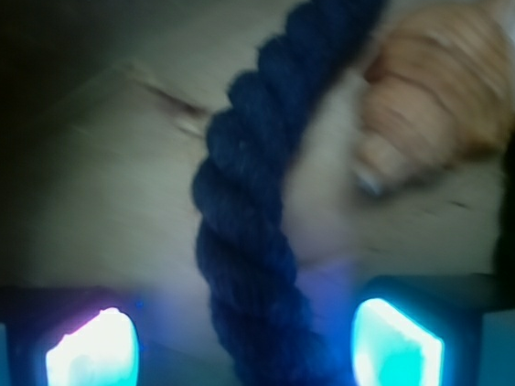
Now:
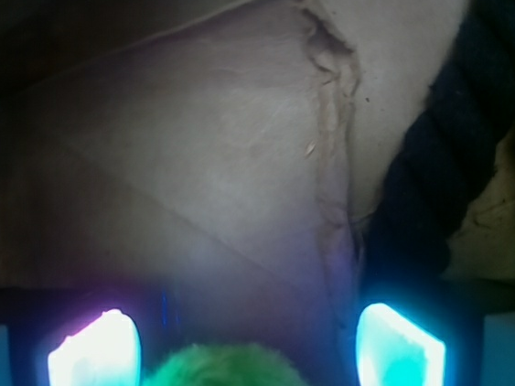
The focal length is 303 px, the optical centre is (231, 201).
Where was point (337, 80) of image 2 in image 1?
moved
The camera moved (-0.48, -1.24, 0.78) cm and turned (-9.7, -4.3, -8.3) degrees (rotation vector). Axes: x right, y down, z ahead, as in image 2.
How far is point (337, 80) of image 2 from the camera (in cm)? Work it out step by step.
Same point in image 1: it moved, so can't triangulate
Estimated depth ≈ 8.4 cm
